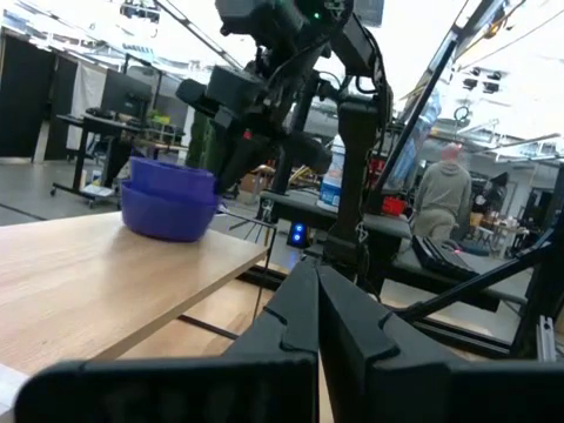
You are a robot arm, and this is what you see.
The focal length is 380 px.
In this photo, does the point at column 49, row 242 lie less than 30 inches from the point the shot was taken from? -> yes
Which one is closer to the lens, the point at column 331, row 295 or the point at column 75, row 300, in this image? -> the point at column 331, row 295
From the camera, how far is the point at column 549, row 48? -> 133.4 inches
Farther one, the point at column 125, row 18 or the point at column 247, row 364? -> the point at column 125, row 18
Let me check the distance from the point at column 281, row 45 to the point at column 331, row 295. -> 14.0 inches
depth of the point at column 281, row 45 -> 15.2 inches
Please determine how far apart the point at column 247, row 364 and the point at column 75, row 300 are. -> 10.5 inches
